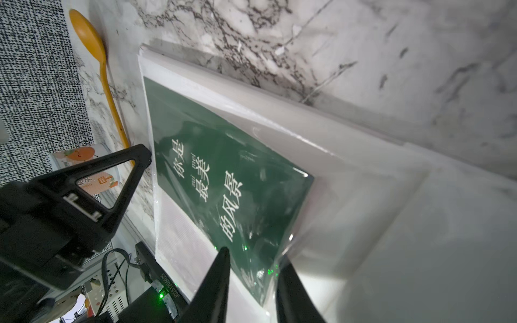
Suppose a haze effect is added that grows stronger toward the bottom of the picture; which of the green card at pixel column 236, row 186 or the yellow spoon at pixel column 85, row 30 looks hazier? the green card
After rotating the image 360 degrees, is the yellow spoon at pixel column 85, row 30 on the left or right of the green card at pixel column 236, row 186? left
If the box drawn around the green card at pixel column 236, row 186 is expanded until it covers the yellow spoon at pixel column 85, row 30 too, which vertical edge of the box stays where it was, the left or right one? right
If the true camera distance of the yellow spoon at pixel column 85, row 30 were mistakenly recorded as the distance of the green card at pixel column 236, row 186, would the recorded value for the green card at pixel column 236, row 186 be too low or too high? too high
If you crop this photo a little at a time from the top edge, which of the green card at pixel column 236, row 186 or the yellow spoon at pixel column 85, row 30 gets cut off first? the yellow spoon
